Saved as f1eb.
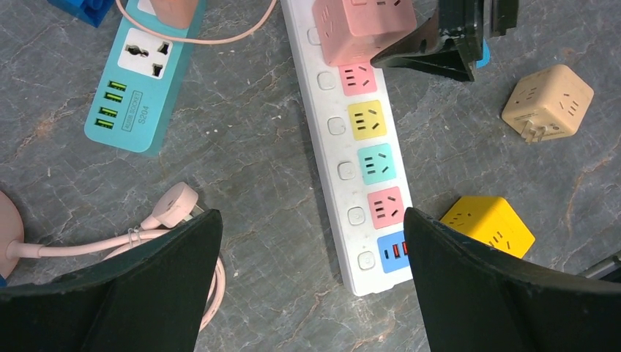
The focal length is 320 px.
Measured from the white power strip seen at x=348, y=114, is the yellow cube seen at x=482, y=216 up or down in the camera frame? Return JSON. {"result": "down"}
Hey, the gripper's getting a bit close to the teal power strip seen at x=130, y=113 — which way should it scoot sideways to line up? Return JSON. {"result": "left"}
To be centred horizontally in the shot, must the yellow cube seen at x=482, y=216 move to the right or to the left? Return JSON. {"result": "left"}
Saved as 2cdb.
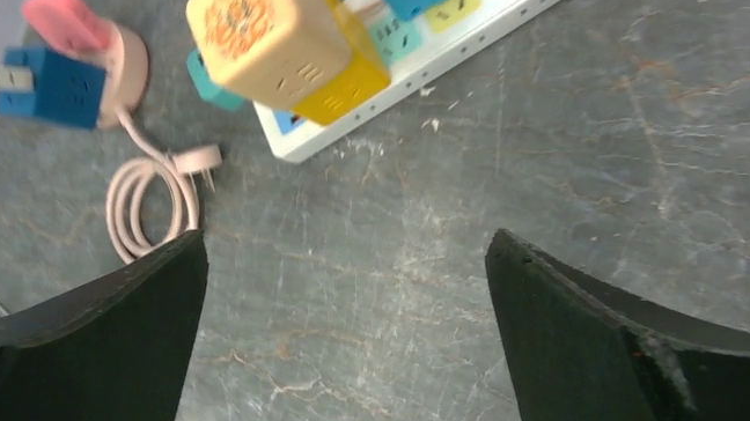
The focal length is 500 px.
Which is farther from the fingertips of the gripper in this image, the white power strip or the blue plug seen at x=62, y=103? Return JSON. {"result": "blue plug"}
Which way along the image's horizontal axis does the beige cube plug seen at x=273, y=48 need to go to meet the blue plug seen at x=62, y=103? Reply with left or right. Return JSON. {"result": "left"}
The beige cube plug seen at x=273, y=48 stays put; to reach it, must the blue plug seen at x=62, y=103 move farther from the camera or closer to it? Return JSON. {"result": "closer"}
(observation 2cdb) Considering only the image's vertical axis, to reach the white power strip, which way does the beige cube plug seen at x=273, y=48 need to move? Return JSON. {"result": "down"}
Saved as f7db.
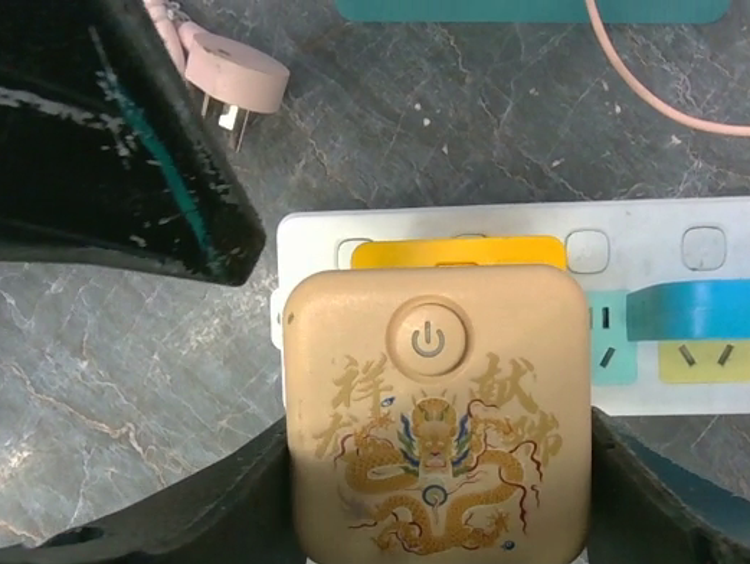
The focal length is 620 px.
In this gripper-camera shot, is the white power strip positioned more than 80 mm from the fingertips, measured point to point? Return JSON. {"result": true}
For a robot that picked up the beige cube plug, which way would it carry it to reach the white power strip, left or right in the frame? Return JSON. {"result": "right"}
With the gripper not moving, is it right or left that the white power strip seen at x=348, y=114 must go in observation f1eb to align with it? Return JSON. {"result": "left"}
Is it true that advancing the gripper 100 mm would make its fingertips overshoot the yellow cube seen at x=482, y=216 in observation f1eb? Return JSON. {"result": true}
